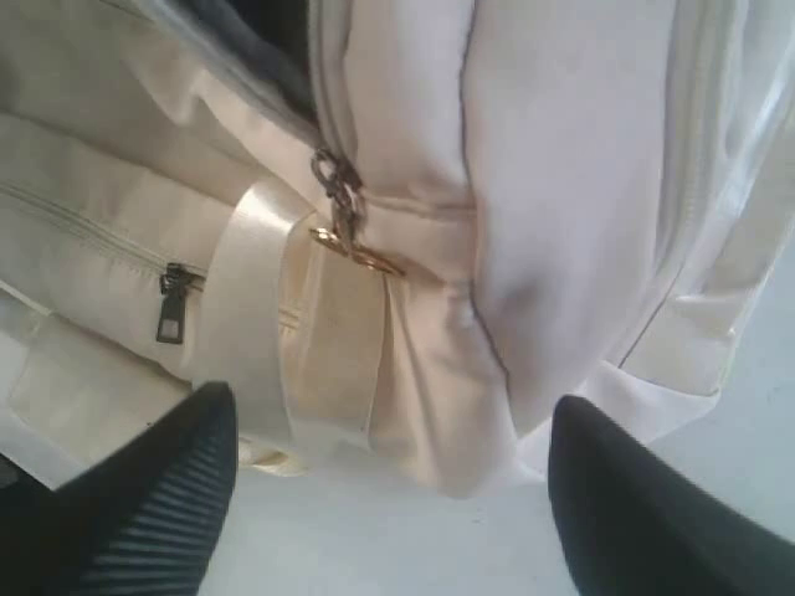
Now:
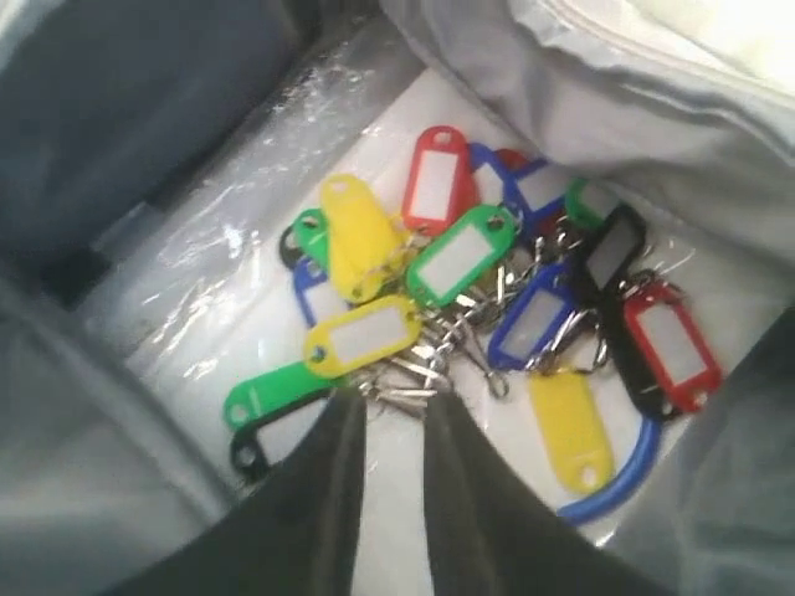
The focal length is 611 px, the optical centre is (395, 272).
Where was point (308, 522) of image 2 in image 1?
on the gripper
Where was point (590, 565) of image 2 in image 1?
on the gripper
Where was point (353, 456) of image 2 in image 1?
on the gripper
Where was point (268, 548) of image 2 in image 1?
on the gripper
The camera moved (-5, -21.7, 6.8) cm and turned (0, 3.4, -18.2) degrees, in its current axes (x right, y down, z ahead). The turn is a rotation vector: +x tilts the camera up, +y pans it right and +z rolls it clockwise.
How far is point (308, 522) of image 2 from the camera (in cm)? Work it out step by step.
Match in image 1: it moves with the camera, so can't triangulate
Depth by eye ~ 7.2 cm
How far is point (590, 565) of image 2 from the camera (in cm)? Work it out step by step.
Match in image 1: it moves with the camera, so can't triangulate
Depth by eye ~ 6.6 cm
